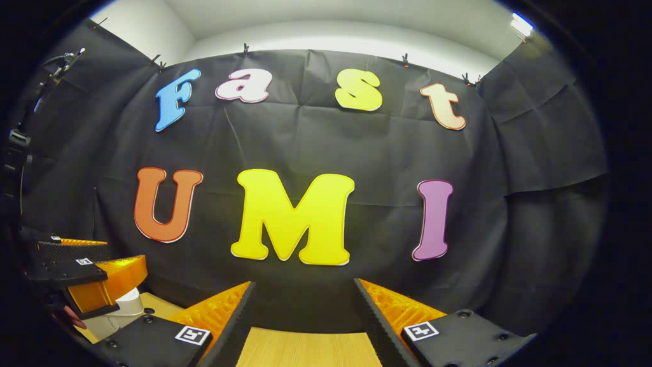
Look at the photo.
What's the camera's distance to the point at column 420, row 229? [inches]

23.9 in

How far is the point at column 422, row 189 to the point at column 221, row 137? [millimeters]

726 mm

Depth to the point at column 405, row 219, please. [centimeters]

61.3 cm

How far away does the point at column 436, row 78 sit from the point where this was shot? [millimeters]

894 mm

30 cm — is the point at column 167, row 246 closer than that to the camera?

no

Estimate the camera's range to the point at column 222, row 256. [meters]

0.533 m

